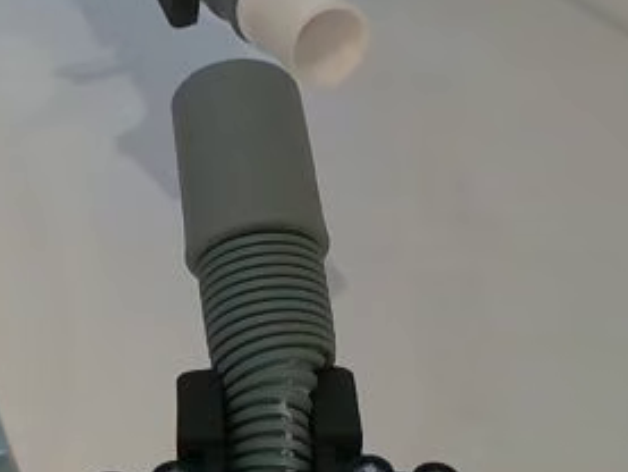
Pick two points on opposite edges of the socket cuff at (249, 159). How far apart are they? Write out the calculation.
Physical span ≈ 2.8 cm
Edges: (180, 172), (310, 149)
Apparent span = √((310 − 180)² + (172 − 149)²) = 132 px
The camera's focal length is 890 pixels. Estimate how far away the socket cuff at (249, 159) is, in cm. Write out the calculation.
Distance = focal length × physical span ÷ apparent span = 890 × 2.8 ÷ 132 = 18.9 cm
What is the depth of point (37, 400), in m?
0.347
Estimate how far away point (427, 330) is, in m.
0.403
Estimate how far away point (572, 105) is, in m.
0.584
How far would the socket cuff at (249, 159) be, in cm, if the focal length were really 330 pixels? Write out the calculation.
Distance = focal length × physical span ÷ apparent span = 330 × 2.8 ÷ 132 = 7.0 cm
